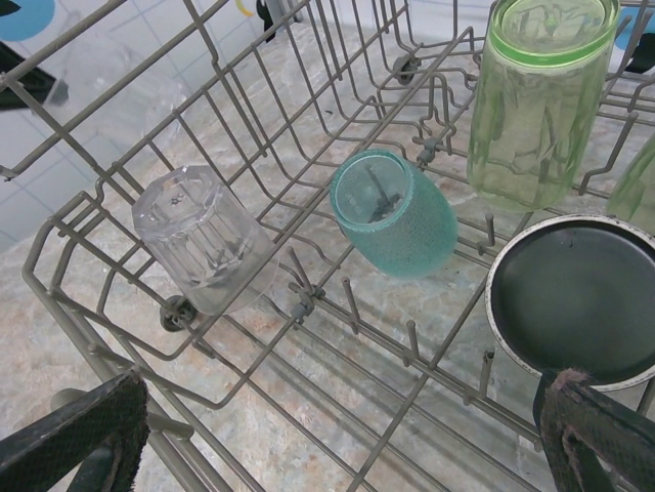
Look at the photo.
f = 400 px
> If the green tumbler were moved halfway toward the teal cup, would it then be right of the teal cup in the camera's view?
Yes.
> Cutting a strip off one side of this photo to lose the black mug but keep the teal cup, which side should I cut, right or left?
Right.
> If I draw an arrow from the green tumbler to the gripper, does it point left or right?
Left.
